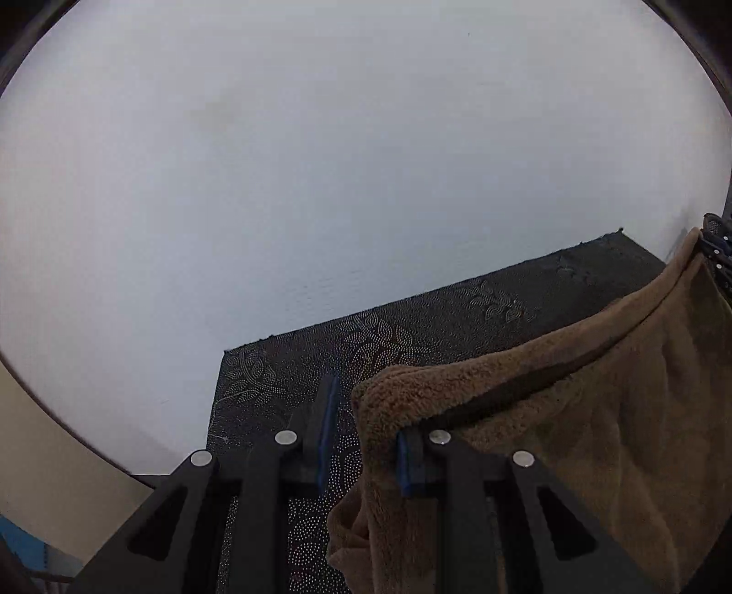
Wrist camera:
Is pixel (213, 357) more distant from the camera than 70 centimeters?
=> No
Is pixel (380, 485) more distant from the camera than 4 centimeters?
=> Yes
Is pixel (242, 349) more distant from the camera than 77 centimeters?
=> No
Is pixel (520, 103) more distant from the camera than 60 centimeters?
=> No
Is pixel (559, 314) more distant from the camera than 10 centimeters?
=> Yes
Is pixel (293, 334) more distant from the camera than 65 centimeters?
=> No
